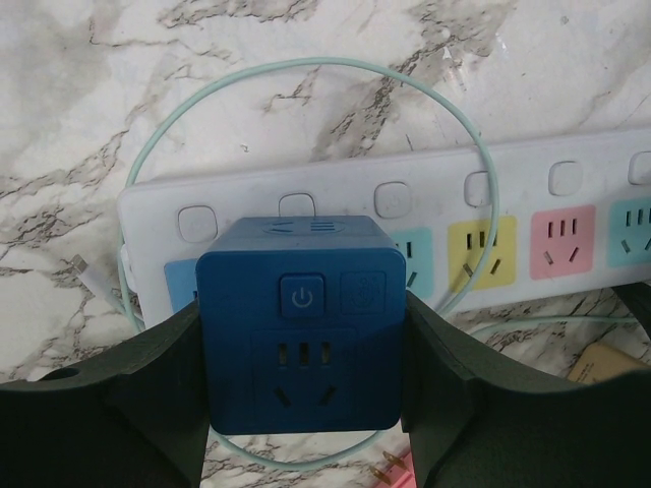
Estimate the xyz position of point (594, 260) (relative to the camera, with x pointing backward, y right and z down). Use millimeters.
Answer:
(-198, 133, 6)

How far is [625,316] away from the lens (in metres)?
0.243

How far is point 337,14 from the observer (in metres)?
0.189

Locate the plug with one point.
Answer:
[302,351]

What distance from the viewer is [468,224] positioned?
7.32 inches

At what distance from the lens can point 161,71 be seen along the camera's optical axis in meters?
0.183

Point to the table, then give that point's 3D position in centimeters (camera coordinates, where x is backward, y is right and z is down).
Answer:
(255, 82), at (-19.0, -3.5, -7.9)

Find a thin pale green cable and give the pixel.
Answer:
[306,61]

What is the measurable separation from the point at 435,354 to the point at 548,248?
5.26 inches

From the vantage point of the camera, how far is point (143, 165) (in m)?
0.190

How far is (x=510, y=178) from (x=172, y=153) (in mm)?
160

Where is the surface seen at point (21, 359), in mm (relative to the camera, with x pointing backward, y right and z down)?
(-199, -155, 56)

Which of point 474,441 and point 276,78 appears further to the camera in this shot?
point 276,78

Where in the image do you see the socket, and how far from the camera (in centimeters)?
(437, 208), 18.4 centimeters

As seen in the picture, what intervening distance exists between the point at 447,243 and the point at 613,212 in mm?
87

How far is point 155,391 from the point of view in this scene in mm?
83

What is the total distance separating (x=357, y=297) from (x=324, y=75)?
0.127m

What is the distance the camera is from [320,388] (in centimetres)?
11.8

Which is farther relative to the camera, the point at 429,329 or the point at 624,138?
the point at 624,138

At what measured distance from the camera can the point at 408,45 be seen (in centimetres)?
19.6

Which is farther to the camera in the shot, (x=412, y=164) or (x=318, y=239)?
(x=412, y=164)
